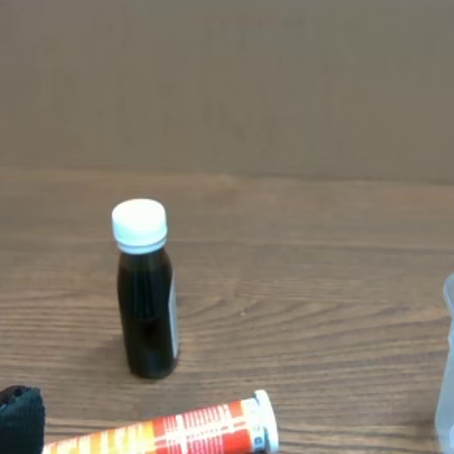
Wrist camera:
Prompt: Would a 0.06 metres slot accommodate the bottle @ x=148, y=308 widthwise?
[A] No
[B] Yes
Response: B

